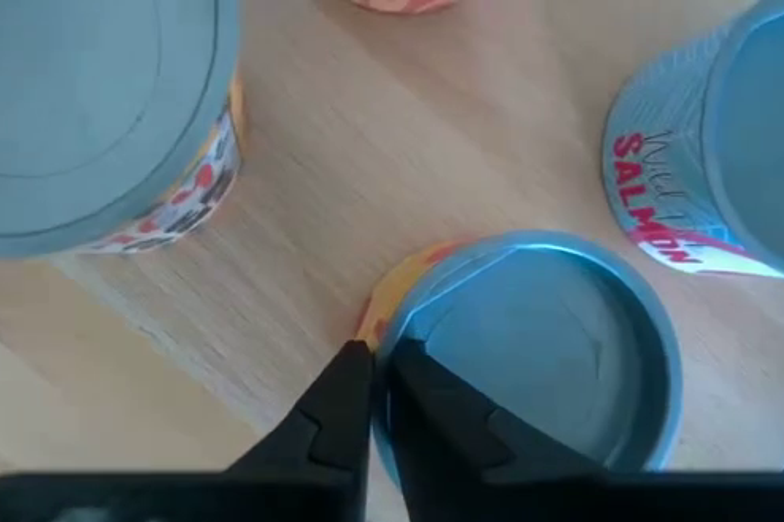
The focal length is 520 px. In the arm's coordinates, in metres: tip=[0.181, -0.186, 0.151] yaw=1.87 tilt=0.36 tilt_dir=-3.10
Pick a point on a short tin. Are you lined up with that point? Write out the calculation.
Short tin: at (757, 135)
Spot straight below the gripper: (358, 355)
Offset right in the image: about 0.083 m
Offset up in the image: about 0.051 m
Image right, in the arm's axes = (cos(yaw), sin(yaw)) = (cos(1.87), sin(1.87)) = (-0.295, 0.956)
Image up, in the arm's axes = (-sin(yaw), cos(yaw)) = (-0.956, -0.295)
Move = offset right * image right + offset up * image up = 0.083 * (-0.295, 0.956) + 0.051 * (-0.956, -0.295) = (-0.073, 0.064) m
Target = tip + move = (0.181, -0.186) + (-0.073, 0.064) = (0.108, -0.122) m
Distance to move = sqrt((-0.073)^2 + 0.064^2) = 0.097 m
Lined up (within 0.02 m)? 0.097 >= 0.02, so no
